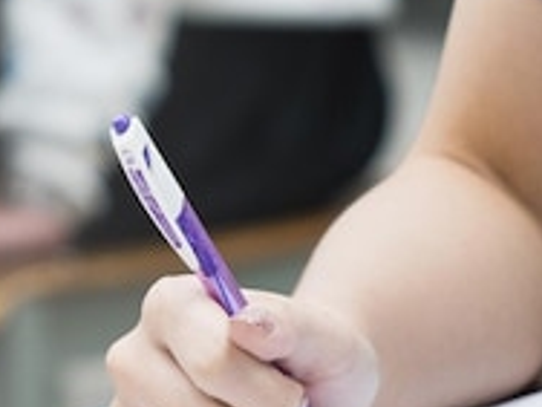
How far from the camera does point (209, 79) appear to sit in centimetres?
362

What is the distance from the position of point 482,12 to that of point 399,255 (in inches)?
6.4

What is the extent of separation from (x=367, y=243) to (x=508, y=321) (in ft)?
0.19

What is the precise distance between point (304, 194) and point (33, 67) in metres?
0.24

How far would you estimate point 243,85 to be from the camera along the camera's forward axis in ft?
11.9

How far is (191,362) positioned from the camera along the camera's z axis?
4.51 feet

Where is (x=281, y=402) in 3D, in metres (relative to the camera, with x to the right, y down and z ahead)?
(0.00, 0.06, 1.38)

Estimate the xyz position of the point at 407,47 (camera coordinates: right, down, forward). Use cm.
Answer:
(26, -29, 883)

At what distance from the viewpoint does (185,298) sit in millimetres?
1396

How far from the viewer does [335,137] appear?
3620 millimetres

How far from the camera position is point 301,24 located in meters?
3.64

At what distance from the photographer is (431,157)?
1806 mm

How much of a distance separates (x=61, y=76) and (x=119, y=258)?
26 centimetres

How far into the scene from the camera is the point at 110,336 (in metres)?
3.35

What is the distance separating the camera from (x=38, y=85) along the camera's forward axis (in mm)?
3589

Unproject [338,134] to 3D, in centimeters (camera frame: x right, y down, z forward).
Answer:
(5, -5, 363)

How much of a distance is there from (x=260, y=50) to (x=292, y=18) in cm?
3

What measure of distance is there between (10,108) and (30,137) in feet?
0.16

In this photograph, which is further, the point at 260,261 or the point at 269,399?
the point at 260,261

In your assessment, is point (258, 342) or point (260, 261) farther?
point (260, 261)
